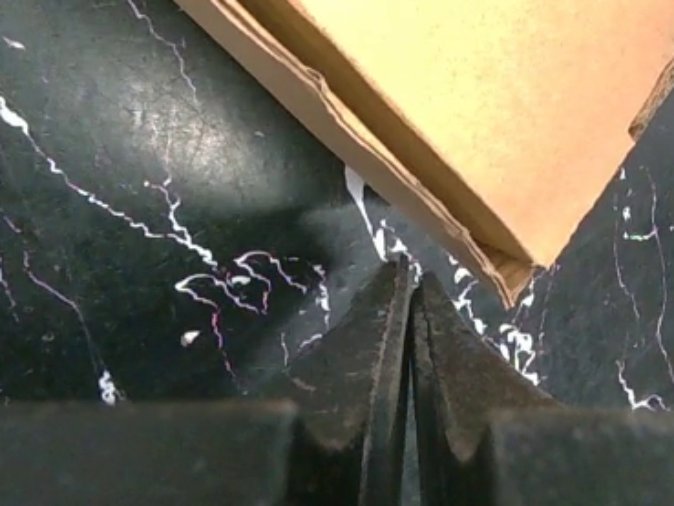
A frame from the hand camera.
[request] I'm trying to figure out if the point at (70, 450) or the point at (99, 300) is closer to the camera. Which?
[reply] The point at (70, 450)
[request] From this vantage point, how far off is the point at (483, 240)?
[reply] 12.3 centimeters
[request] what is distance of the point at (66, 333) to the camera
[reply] 14.2 centimeters
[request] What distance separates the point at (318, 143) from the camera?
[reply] 15.5 centimeters
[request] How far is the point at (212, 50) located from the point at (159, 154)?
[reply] 2.2 centimeters
